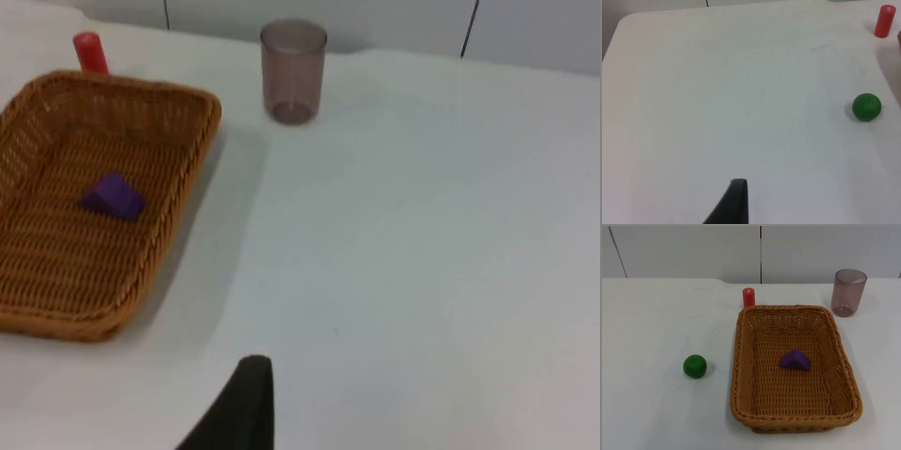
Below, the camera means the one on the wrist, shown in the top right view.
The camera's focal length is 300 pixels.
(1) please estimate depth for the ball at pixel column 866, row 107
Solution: 46.2 centimeters
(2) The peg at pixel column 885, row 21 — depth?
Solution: 60.4 centimeters
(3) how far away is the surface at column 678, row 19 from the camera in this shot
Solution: 71.5 centimeters
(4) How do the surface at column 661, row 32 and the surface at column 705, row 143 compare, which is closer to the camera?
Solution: the surface at column 705, row 143
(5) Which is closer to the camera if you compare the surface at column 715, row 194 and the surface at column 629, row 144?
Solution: the surface at column 715, row 194
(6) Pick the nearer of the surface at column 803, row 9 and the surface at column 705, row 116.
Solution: the surface at column 705, row 116
